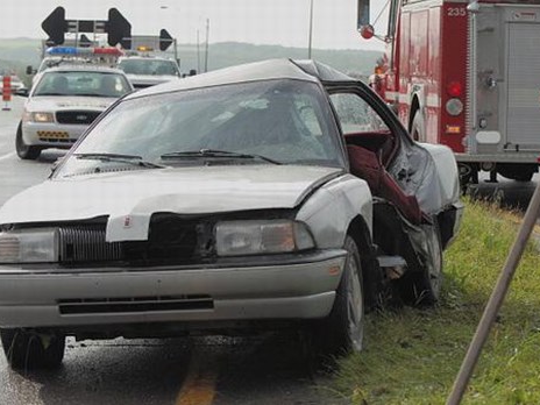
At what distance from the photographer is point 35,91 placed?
986 inches

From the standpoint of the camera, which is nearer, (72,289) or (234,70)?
(72,289)

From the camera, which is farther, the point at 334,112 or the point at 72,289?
the point at 334,112

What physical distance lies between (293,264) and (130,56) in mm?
33769

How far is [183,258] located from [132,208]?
321 mm

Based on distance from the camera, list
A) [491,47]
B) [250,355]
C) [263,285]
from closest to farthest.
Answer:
[263,285] < [250,355] < [491,47]

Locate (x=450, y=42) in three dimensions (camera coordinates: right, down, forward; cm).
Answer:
(205, -181, 1676)

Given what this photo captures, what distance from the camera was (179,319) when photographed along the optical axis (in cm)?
656

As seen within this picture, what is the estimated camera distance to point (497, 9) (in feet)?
54.5

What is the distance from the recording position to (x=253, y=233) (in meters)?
6.54

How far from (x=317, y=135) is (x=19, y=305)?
6.64 ft

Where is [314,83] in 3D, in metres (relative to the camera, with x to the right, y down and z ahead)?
(0.25, -0.67, 8.25)

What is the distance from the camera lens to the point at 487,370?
659 centimetres

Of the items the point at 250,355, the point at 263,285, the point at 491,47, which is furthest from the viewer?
the point at 491,47

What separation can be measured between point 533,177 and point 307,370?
50.6 feet

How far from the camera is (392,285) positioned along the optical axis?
347 inches

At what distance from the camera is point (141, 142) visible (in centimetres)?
793

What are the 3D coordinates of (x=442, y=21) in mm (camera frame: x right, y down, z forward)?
(1972, -2065, 16871)

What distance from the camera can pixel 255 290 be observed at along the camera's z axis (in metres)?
6.44

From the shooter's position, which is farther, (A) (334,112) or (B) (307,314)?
(A) (334,112)

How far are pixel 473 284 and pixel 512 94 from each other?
7381 millimetres

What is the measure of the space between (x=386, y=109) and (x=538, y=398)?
3.41 metres

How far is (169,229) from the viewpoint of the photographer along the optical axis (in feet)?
21.7
